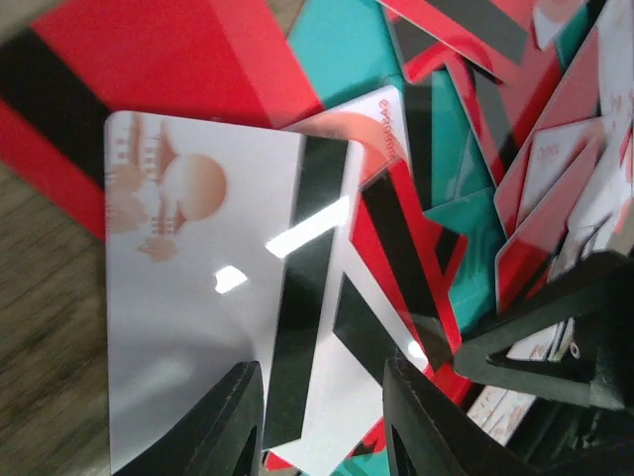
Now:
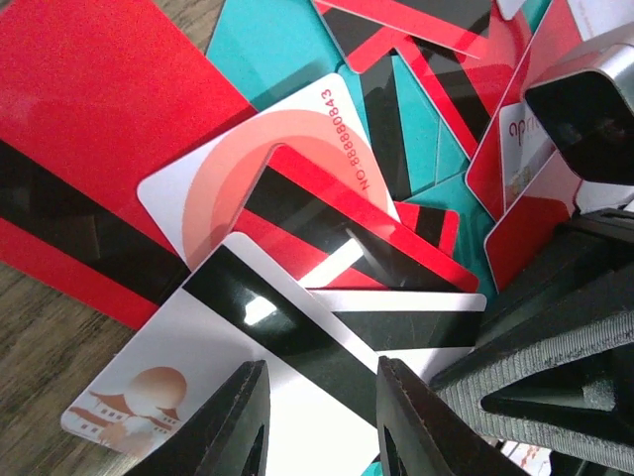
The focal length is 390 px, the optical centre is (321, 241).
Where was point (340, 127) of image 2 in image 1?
[388, 136]
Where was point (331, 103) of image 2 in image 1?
[385, 112]
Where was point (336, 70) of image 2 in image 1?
[393, 78]
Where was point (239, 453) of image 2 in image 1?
on the gripper
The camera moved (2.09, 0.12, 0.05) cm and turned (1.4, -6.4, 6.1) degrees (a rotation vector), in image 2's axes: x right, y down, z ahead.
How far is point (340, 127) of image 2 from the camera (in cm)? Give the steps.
Same point in image 1: (388, 136)
Lens distortion: small
With the camera's turn undone = (388, 136) rotated by (-1.4, 6.4, -6.1) degrees = (422, 135)
Disparity in x = 422 - 340 = 82 px
Pixels from centre = 422 - 321 = 101 px
Depth = (focal length · move right - pixels from centre · move ahead) / disparity = (390 · 2.09 - 101 · 0.05) / 82 = (815.1 - 5.05) / 82 = 810.05 / 82 = 9.9 cm
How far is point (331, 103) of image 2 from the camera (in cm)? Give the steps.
Same point in image 1: (385, 112)
Lens distortion: small
With the camera's turn undone = (385, 112) rotated by (-1.4, 6.4, -6.1) degrees = (416, 111)
Disparity in x = 416 - 331 = 85 px
Pixels from centre = 416 - 321 = 95 px
Depth = (focal length · move right - pixels from centre · move ahead) / disparity = (390 · 2.09 - 95 · 0.05) / 85 = (815.1 - 4.75) / 85 = 810.35 / 85 = 9.5 cm
